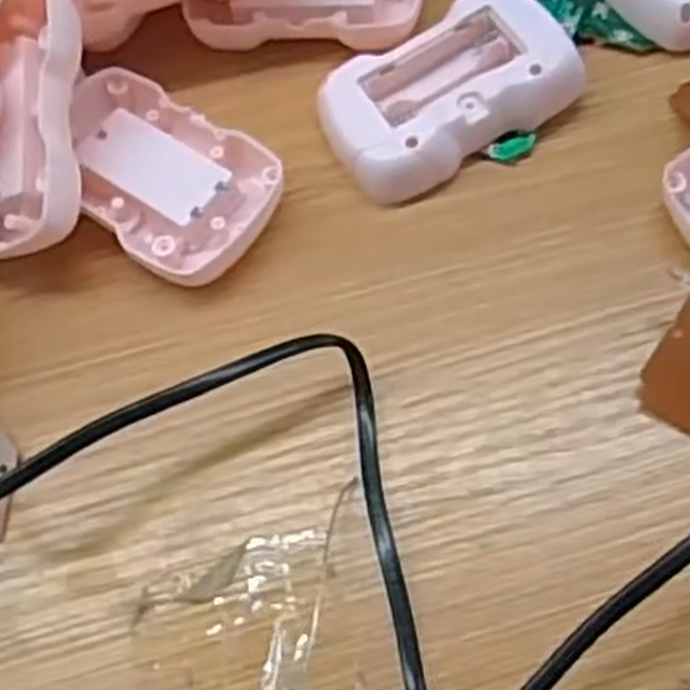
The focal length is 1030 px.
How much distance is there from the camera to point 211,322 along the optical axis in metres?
0.333

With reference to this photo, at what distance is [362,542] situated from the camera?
0.293m

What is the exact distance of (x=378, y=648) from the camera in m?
0.279

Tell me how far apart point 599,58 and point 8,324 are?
0.224 metres

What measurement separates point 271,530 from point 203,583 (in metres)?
0.023

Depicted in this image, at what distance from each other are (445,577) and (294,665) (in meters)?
0.046

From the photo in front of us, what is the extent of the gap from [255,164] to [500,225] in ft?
0.278

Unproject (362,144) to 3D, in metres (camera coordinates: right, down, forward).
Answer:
(0.006, -0.066, 0.334)

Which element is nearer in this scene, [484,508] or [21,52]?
[484,508]

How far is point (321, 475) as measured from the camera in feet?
0.997

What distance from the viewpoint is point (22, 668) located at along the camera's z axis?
0.952ft

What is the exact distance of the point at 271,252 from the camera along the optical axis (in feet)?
1.122

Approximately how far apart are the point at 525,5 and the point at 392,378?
139 mm

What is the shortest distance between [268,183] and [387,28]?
79 millimetres

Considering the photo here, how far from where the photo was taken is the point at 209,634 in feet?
0.940

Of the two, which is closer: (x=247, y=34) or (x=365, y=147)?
(x=365, y=147)

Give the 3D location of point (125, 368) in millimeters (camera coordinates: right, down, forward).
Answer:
(-69, 7, 330)

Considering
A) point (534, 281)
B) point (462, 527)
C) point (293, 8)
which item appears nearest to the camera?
point (462, 527)

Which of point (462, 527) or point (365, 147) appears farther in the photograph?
point (365, 147)

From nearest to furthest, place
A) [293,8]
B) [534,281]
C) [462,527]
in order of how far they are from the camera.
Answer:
[462,527] < [534,281] < [293,8]

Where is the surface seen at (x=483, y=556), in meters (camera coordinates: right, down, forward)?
(0.039, 0.058, 0.287)

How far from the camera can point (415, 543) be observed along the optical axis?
0.957 feet

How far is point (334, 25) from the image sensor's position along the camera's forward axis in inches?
14.35
